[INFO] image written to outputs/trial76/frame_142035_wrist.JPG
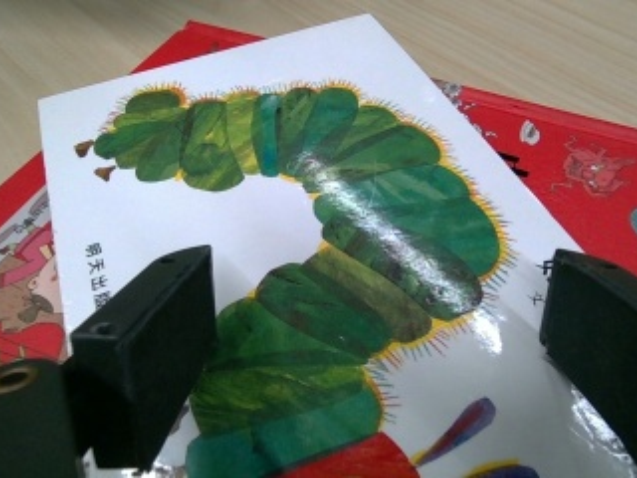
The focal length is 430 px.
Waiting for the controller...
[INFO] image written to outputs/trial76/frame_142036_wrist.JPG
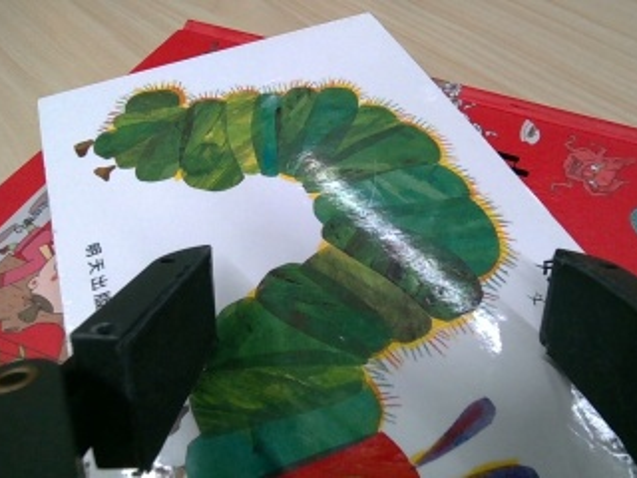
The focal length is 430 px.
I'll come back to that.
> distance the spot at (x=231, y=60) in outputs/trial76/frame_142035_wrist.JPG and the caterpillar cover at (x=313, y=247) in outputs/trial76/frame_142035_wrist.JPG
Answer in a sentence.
That's roughly 3.6 inches.
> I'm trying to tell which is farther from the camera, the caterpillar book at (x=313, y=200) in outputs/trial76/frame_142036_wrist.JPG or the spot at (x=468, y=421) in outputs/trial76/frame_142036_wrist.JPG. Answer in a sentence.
My answer is the caterpillar book at (x=313, y=200) in outputs/trial76/frame_142036_wrist.JPG.
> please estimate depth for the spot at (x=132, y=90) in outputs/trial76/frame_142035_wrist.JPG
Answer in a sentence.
It's 5.8 inches away.
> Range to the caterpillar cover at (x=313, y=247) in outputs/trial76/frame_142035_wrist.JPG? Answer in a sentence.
It's roughly 4.1 inches from the lens.
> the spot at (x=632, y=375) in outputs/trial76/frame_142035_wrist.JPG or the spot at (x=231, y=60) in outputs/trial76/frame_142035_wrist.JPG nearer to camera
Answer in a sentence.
Pretty sure it's the spot at (x=632, y=375) in outputs/trial76/frame_142035_wrist.JPG.
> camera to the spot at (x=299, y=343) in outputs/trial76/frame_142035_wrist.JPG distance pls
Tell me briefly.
Roughly 3.7 inches from the viewpoint.
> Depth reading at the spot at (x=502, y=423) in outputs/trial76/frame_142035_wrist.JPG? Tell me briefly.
3.4 inches or so.
